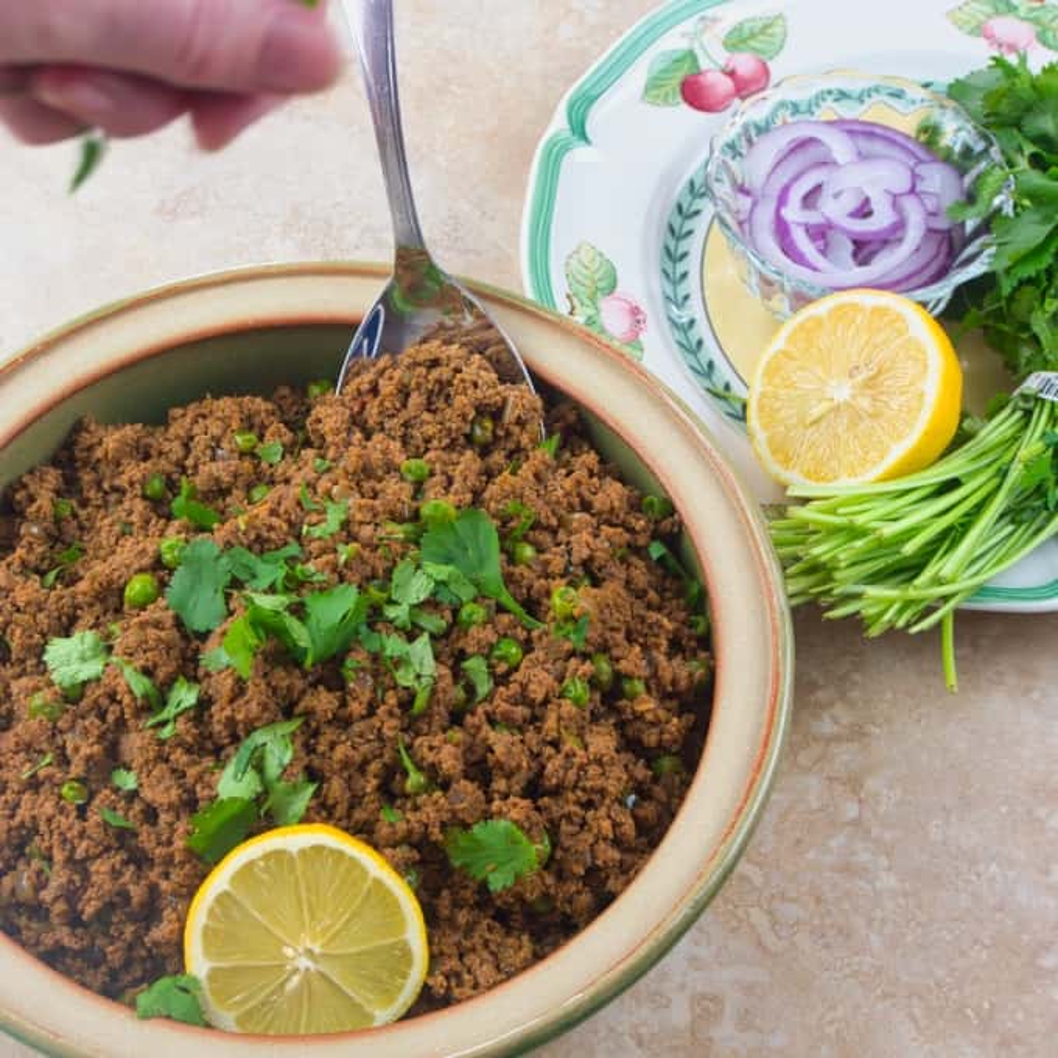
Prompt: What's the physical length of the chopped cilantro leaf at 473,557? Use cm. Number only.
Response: 3.6

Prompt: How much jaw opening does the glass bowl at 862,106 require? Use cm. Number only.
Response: 10.1

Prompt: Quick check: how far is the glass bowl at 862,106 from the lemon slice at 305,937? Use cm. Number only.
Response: 36.3

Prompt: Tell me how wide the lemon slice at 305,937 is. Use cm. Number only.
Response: 5.8

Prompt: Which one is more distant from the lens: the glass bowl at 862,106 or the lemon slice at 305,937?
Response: glass bowl

